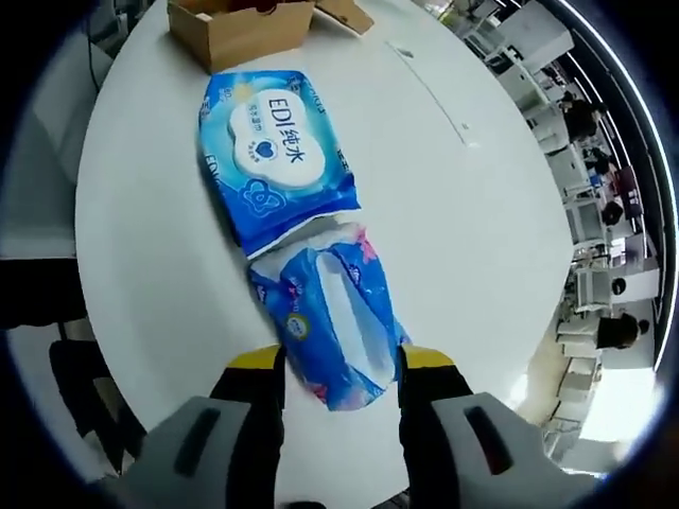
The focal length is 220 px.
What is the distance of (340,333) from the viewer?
5.28 inches

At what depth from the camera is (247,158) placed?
0.15 m

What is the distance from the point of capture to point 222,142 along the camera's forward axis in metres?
0.15

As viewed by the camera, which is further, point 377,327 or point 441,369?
point 377,327

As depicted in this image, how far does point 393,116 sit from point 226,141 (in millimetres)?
220

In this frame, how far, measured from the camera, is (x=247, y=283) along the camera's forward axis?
0.18 meters

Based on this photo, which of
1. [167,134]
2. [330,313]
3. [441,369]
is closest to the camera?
[441,369]

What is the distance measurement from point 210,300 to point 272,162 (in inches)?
4.90

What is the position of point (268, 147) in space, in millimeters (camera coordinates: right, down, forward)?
(-57, -82, 159)

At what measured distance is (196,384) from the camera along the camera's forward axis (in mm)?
144

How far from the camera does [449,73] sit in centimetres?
36.1

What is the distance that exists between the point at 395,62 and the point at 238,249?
0.42 meters

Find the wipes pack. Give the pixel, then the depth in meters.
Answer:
[281,159], 0.162 meters

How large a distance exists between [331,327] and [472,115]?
48.0cm

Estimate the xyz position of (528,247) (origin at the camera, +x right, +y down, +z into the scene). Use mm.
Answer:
(374, -5, 328)

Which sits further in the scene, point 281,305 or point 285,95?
point 285,95

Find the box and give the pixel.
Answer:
[239,32]

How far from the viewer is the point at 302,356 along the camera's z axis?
0.14 m

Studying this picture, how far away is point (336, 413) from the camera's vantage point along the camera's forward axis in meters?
0.18
